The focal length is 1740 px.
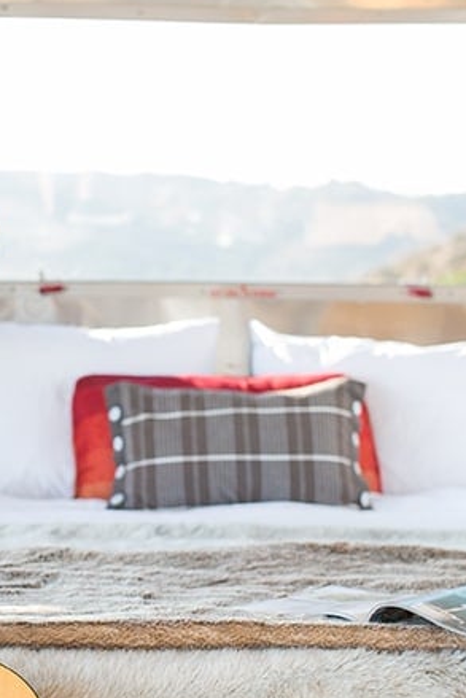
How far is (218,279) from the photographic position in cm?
496

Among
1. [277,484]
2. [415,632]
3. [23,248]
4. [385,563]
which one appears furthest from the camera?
[23,248]

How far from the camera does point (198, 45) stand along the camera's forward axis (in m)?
4.97

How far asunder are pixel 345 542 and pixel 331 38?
6.76 feet

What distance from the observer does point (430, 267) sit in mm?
5012

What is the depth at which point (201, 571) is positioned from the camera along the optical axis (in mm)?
3094

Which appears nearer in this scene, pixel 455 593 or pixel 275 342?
pixel 455 593

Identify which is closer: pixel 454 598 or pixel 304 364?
pixel 454 598

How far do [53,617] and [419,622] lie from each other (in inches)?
21.2

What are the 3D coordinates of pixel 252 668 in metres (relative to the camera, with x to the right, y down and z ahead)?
(0.03, 0.44, 2.40)

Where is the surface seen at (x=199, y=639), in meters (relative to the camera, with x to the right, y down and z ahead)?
(-0.05, 0.41, 2.42)

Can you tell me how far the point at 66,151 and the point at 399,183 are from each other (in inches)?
37.5

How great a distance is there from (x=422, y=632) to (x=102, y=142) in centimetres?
274

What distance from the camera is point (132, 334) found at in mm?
4670

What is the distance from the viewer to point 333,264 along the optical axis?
498 centimetres

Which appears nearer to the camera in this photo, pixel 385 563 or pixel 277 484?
pixel 385 563

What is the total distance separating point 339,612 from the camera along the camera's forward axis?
8.41 ft

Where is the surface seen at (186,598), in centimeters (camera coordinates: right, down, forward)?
(-7, 41, 281)

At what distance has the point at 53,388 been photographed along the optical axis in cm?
445

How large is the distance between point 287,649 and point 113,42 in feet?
9.39

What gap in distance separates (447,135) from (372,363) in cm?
81

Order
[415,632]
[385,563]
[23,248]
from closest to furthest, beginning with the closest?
[415,632]
[385,563]
[23,248]

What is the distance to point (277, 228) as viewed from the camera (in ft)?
16.3
